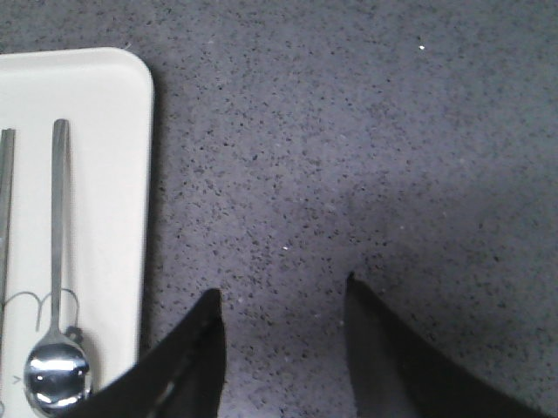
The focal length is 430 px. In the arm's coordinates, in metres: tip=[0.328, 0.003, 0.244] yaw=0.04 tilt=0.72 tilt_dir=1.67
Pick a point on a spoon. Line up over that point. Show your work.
Spoon: at (57, 374)
Where the gripper would land: (298, 339)
Error right in the image ≈ -0.129 m
Error up in the image ≈ -0.016 m
Image right, in the arm's axes = (cos(yaw), sin(yaw)) = (cos(0.04), sin(0.04)) = (0.999, 0.040)
Image up, in the arm's axes = (-sin(yaw), cos(yaw)) = (-0.040, 0.999)
Move = error right × image right + error up × image up = -0.129 × (0.999, 0.040) + (-0.016) × (-0.040, 0.999) = (-0.128, -0.021) m
Target = tip + move = (0.328, 0.003) + (-0.128, -0.021) = (0.200, -0.018) m
Distance to move = √((-0.128)² + (-0.021)²) = 0.130 m
Lined up before moving (within 0.02 m)? 0.130 ≥ 0.02, so no
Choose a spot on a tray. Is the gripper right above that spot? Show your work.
Tray: at (99, 87)
Where the gripper would land: (298, 339)
Error right in the image ≈ -0.129 m
Error up in the image ≈ 0.164 m
Image right, in the arm's axes = (cos(yaw), sin(yaw)) = (cos(0.04), sin(0.04)) = (0.999, 0.040)
Image up, in the arm's axes = (-sin(yaw), cos(yaw)) = (-0.040, 0.999)
Move = error right × image right + error up × image up = -0.129 × (0.999, 0.040) + 0.164 × (-0.040, 0.999) = (-0.135, 0.159) m
Target = tip + move = (0.328, 0.003) + (-0.135, 0.159) = (0.193, 0.162) m
Distance to move = √((-0.135)² + 0.159²) = 0.209 m
Lined up (within 0.02 m)? 0.209 ≥ 0.02, so no
